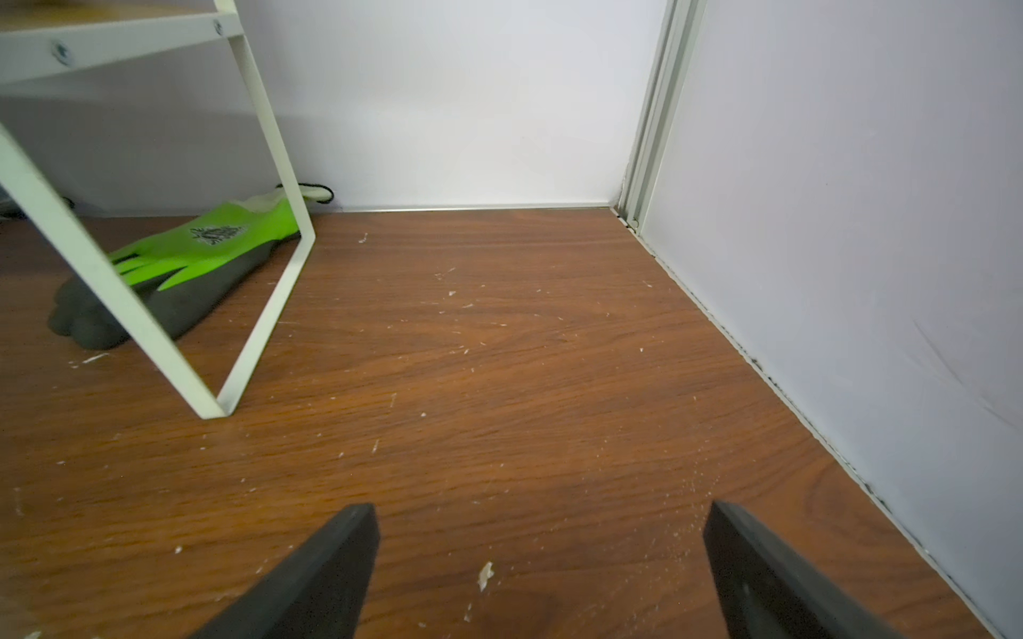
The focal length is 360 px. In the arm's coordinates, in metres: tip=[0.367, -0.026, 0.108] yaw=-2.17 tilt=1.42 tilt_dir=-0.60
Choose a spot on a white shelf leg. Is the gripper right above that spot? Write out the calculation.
White shelf leg: at (119, 296)
Spot straight below the gripper: below the picture
Offset right in the picture ≈ -0.184 m
Offset up in the picture ≈ 0.085 m
Picture right, in the arm's axes = (cos(yaw), sin(yaw)) = (cos(-2.17), sin(-2.17)) = (-0.564, -0.826)
Picture up, in the arm's axes = (-sin(yaw), cos(yaw)) = (0.826, -0.564)
Move = offset right × picture right + offset up × picture up = -0.184 × (-0.564, -0.826) + 0.085 × (0.826, -0.564) = (0.174, 0.104) m
Target = tip + move = (0.367, -0.026) + (0.174, 0.104) = (0.541, 0.078) m
Length of the move = √(0.174² + 0.104²) = 0.203 m
Lined up (within 0.02 m)? 0.203 ≥ 0.02, so no
